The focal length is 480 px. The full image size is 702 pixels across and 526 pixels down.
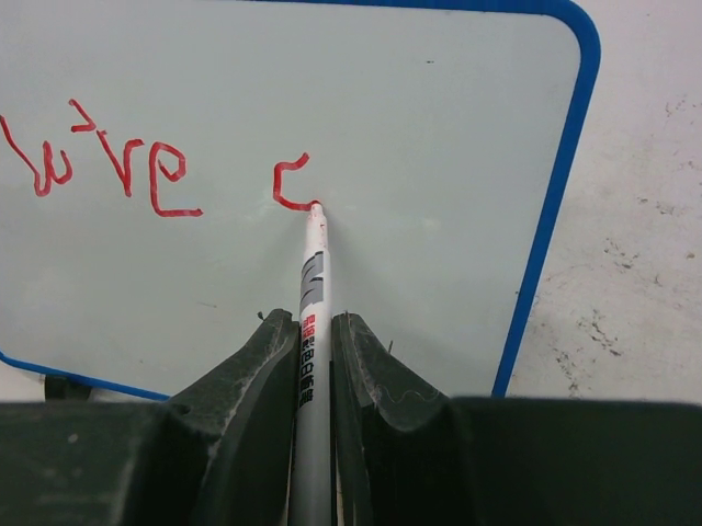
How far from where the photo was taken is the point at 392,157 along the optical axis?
18.3 centimetres

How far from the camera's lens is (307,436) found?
10.4 centimetres

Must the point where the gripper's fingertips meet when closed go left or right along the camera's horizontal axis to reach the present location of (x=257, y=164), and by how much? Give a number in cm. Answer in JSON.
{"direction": "left", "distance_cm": 2.8}

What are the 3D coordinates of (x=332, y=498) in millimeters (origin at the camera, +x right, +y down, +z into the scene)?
(-4, 48, 96)

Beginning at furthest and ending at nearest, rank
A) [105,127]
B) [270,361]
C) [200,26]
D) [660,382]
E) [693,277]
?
[693,277] → [660,382] → [105,127] → [200,26] → [270,361]

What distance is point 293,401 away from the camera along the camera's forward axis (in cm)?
10.9

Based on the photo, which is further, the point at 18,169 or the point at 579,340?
the point at 579,340

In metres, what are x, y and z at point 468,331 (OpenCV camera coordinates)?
(0.051, 0.030, 0.210)

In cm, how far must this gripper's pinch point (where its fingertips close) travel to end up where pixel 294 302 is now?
7.8

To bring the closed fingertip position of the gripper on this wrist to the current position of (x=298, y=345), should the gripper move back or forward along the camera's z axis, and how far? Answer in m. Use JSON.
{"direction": "back", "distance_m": 0.021}

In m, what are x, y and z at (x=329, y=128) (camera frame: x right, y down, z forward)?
(-0.008, -0.052, 0.183)

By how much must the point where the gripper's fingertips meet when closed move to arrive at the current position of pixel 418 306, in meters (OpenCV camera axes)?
(0.041, 0.001, 0.062)

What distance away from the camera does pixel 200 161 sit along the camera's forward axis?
0.201 m

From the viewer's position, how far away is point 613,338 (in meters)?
0.290

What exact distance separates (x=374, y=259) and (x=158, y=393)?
0.159 meters

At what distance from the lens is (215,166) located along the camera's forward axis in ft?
0.659

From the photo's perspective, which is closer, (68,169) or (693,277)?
(68,169)

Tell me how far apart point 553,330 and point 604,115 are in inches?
6.89

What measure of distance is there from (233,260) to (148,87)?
82 mm

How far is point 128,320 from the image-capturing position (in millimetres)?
250

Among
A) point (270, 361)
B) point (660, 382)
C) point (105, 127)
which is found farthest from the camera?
point (660, 382)

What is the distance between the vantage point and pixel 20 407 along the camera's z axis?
3.1 centimetres

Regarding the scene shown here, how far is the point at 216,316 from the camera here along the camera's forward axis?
238 millimetres

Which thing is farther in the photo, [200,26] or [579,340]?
[579,340]

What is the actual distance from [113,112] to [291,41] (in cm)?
8.6

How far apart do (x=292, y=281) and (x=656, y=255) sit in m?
0.238

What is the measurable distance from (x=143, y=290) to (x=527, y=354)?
221 mm
